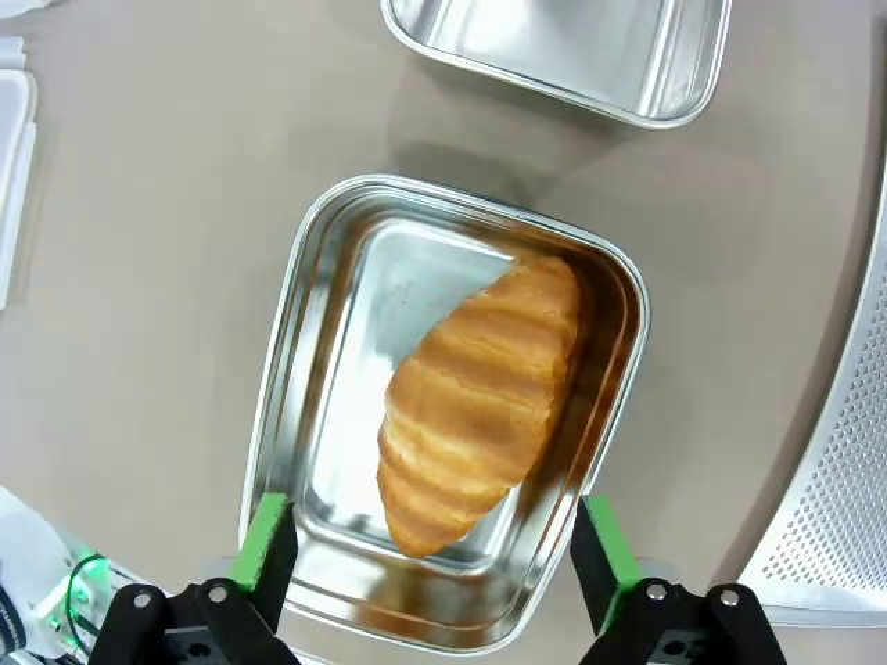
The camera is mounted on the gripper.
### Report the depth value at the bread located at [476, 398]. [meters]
0.184 meters

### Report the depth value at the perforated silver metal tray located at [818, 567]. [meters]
0.239 meters

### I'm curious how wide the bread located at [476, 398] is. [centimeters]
6.4 centimeters

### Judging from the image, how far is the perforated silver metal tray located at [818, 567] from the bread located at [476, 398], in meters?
0.270 meters

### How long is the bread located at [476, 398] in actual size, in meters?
0.115 meters

